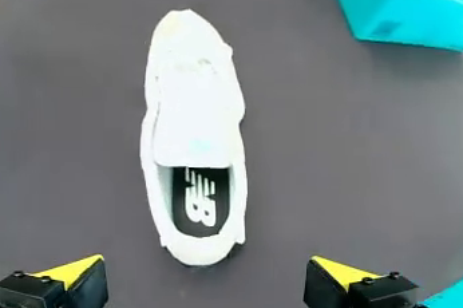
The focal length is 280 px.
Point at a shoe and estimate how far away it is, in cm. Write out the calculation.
Position in the image: (193, 137)
Endpoints: (140, 138), (241, 137)
Size in pixels = sqrt((241 - 140)^2 + (138 - 137)^2) = 101 px
Real size ≈ 9.1 cm
Distance = focal length * real size / size in pixels = 280 * 9.1 / 101 = 25.2 cm
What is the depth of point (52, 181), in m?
0.327
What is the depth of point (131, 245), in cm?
31.3
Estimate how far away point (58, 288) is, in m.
0.076
